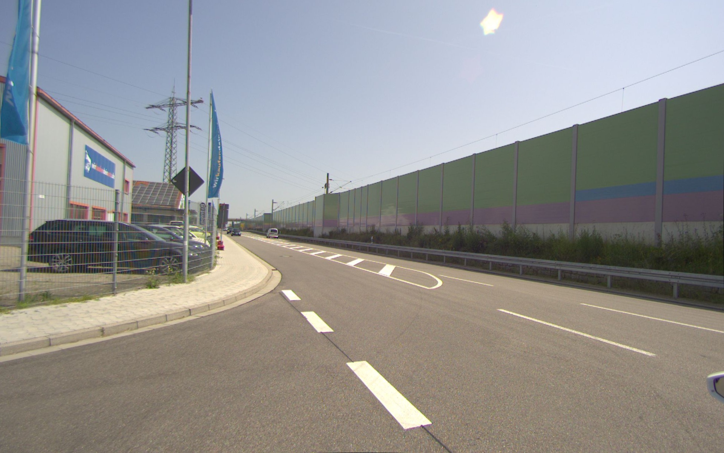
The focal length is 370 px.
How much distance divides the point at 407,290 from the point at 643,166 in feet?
39.2

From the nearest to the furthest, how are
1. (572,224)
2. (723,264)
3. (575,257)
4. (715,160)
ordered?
(723,264) → (715,160) → (575,257) → (572,224)

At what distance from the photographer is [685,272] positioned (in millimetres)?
10683

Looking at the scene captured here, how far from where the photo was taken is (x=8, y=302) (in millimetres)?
6400

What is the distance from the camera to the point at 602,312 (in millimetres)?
7535

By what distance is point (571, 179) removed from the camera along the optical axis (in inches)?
702

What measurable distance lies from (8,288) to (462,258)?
17.9 m

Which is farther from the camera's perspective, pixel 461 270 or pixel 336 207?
pixel 336 207

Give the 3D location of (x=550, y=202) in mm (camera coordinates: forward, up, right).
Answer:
(18923, 1286, 9466)

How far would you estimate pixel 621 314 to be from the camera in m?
7.31

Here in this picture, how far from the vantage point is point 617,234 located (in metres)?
15.6

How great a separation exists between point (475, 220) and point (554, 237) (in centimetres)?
629

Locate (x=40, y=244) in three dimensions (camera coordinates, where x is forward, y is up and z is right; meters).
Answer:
(6.51, -0.25, -5.68)

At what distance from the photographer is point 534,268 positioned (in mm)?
17319

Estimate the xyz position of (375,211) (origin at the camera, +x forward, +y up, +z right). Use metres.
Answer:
(39.27, 1.79, 1.17)

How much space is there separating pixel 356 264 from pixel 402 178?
1884 cm

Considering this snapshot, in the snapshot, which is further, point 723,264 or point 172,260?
point 723,264

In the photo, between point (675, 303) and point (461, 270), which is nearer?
point (675, 303)

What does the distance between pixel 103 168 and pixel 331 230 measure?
87.3 feet

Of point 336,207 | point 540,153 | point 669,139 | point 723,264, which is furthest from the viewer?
point 336,207

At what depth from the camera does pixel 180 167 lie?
950 centimetres

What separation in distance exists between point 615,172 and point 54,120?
1124 inches

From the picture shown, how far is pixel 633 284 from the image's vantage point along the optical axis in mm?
12883
